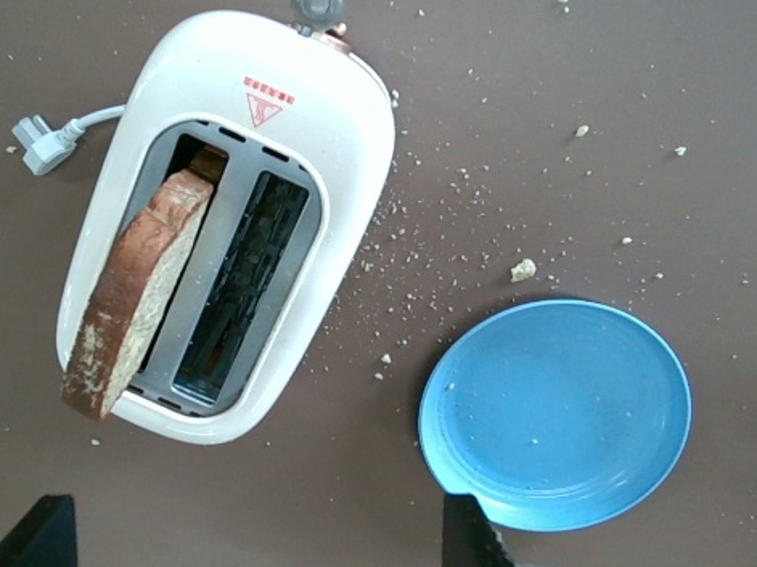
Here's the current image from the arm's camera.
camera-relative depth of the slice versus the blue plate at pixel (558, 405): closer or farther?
closer
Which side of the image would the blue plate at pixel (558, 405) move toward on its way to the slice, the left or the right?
left
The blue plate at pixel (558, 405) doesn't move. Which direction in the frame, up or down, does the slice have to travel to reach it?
down
